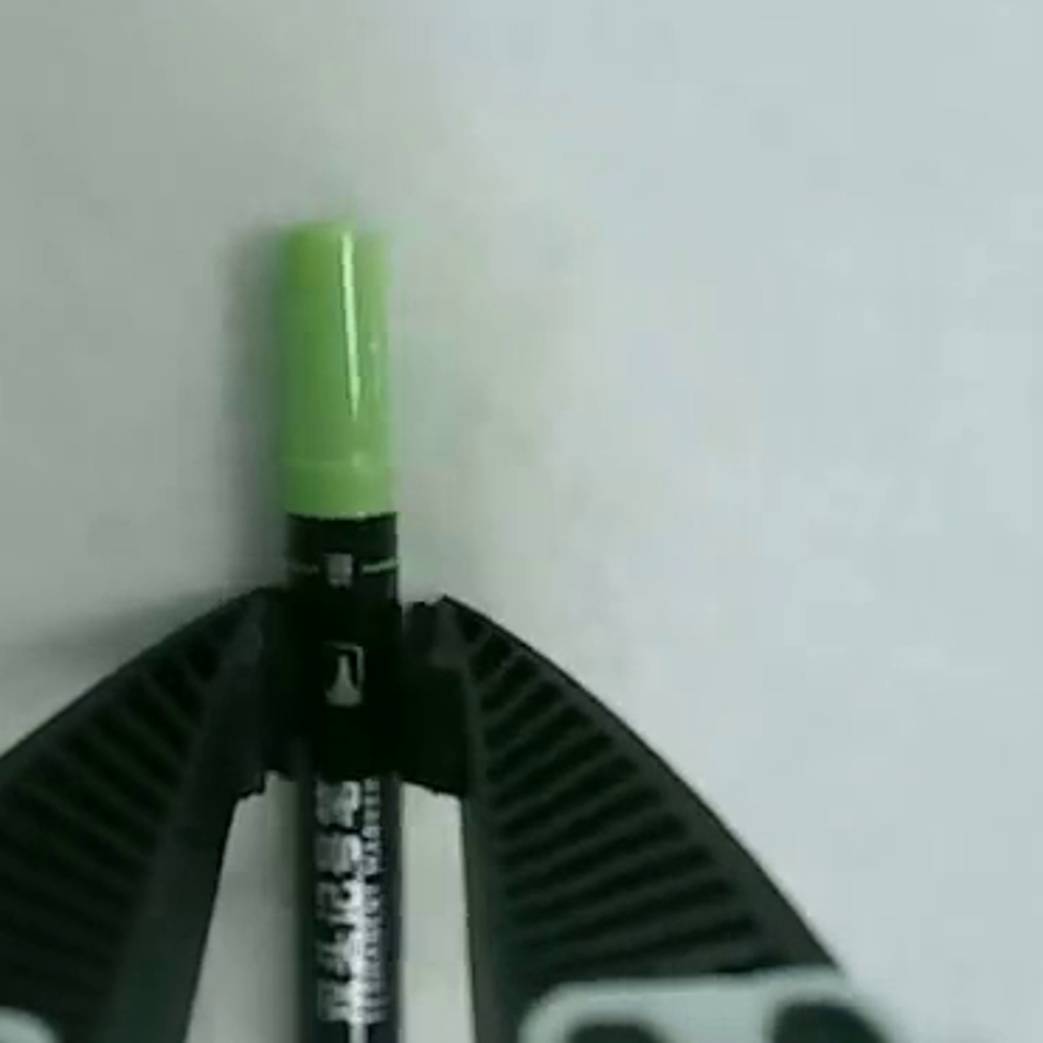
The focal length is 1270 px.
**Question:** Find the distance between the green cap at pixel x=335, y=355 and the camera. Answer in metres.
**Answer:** about 0.125 m

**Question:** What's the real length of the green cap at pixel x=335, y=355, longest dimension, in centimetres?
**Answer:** about 2.9 cm

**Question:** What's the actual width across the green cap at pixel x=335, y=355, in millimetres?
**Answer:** about 11 mm

